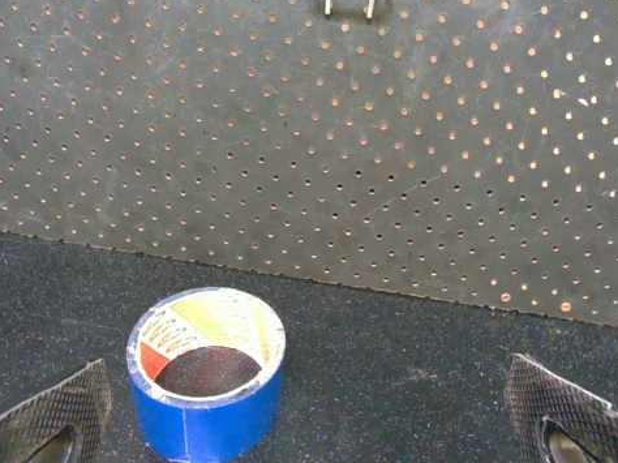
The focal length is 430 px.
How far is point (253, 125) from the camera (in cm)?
33.0
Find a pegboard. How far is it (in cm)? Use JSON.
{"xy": [458, 149], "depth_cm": 31.9}
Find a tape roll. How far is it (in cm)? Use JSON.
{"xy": [209, 337], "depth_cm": 29.7}
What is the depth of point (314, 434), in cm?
25.1
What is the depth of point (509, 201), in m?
0.330
